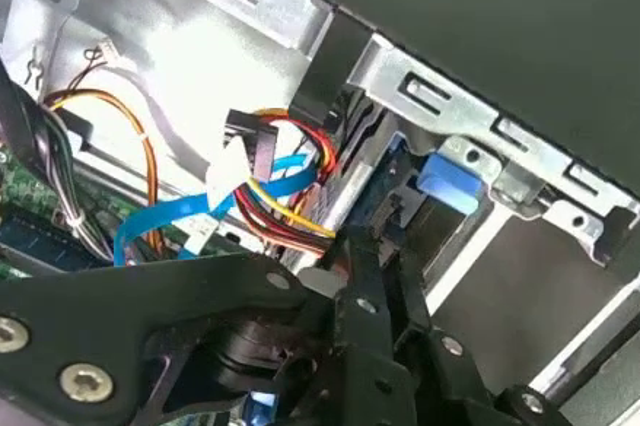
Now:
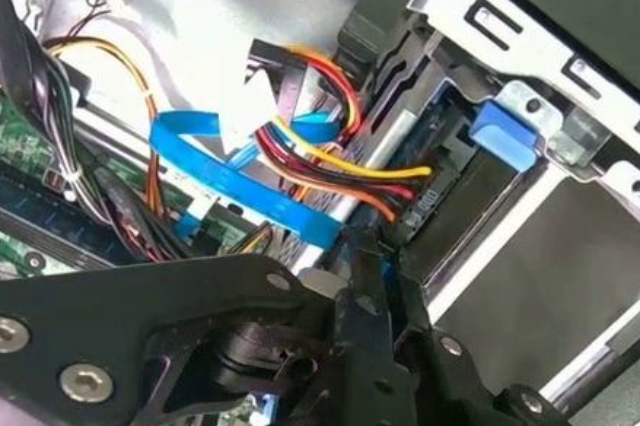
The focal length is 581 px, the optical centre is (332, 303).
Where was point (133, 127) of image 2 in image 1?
[132, 166]
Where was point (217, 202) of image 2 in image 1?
[216, 232]
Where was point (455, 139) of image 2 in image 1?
[406, 187]
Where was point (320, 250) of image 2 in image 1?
hidden
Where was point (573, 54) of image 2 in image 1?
[498, 115]
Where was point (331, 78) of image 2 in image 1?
[304, 129]
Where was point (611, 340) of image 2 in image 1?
[567, 361]
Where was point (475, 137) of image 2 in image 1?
[422, 187]
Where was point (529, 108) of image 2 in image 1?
[469, 158]
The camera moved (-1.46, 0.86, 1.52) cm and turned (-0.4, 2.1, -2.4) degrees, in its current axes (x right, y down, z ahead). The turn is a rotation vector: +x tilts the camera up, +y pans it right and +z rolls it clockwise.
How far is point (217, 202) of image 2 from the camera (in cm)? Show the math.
Match in image 1: (216, 232)
Lens distortion: small
Without the rotation = (216, 232) rotated by (0.4, -2.1, 2.4) degrees = (197, 222)
Disparity in x = 197 - 217 = -20 px
Pixels from centre = 197 - 332 = -135 px
Depth = (focal length * move right - pixels from centre * move ahead) / disparity = (581 * (-1.46) - (-135) * 1.52) / (-20) = (-848.26 - (-205.2)) / (-20) = -643.06 / (-20) = 32.2 cm
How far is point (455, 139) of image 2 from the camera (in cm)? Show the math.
Match in image 1: (406, 187)
Lens distortion: small
Without the rotation = (406, 187) rotated by (0.4, -2.1, 2.4) degrees = (389, 186)
Disparity in x = 389 - 455 = -66 px
Pixels from centre = 389 - 332 = 57 px
Depth = (focal length * move right - pixels from centre * move ahead) / disparity = (581 * (-1.46) - 57 * 1.52) / (-66) = (-848.26 - 86.64) / (-66) = -934.9 / (-66) = 14.2 cm
